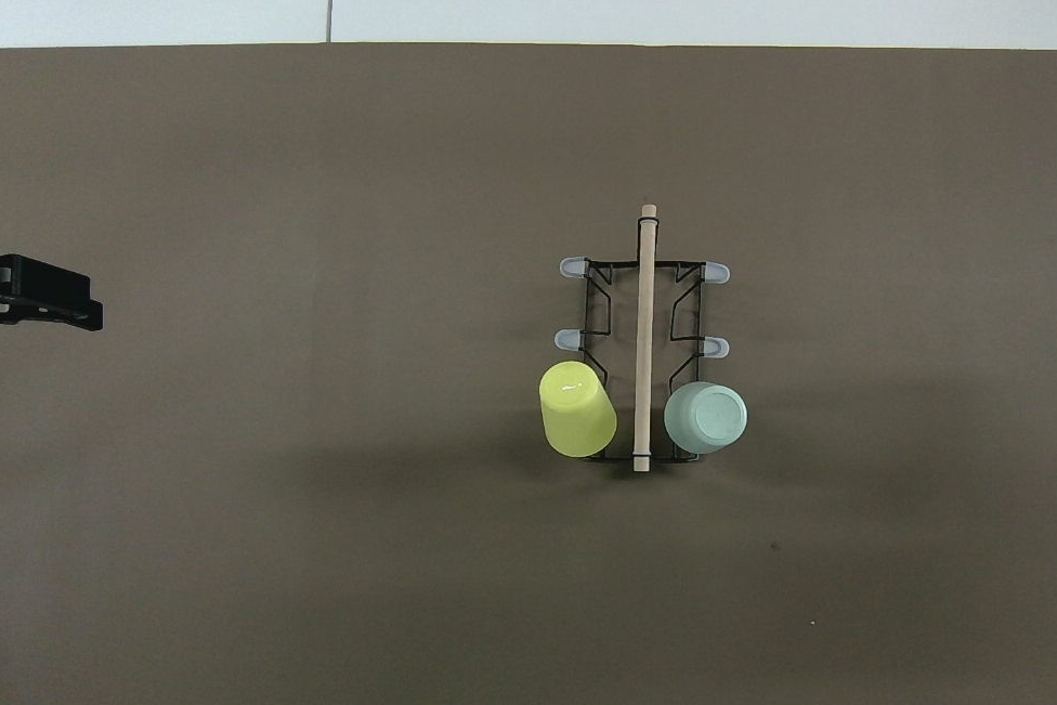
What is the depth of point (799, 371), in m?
0.852
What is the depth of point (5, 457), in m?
0.846
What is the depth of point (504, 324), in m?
0.861
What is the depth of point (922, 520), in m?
0.841
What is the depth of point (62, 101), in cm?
89.8
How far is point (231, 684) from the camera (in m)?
0.810
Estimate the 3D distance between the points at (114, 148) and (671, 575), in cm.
83.1
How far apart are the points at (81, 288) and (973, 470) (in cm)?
84.9
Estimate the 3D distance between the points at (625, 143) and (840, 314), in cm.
32.6
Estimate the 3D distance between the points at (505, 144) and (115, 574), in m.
0.656
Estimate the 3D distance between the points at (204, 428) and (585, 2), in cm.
67.6
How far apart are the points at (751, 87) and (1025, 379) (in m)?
0.468
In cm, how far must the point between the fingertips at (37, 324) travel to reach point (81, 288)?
8.9
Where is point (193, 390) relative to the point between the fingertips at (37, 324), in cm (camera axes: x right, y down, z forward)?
-6.2, 6.2, 29.7
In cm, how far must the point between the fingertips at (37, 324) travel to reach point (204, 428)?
31.4
